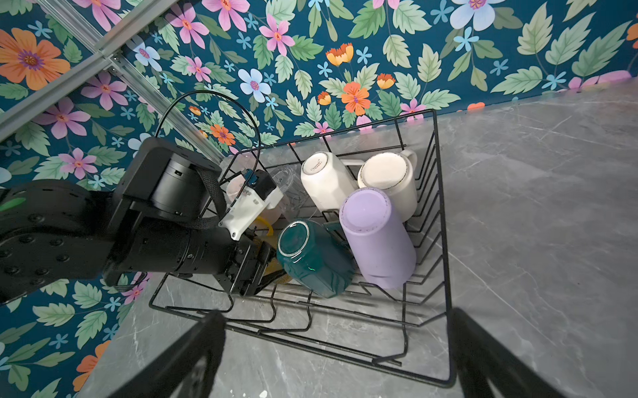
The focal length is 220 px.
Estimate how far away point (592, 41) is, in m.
0.35
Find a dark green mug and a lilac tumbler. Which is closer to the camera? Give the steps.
Dark green mug: pixel (311, 261), depth ≈ 27.9 cm
Lilac tumbler: pixel (376, 237), depth ≈ 23.8 cm
Depths: 23.8 < 27.9
Closer to the camera: lilac tumbler
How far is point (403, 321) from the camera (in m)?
0.30
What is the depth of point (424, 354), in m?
0.28
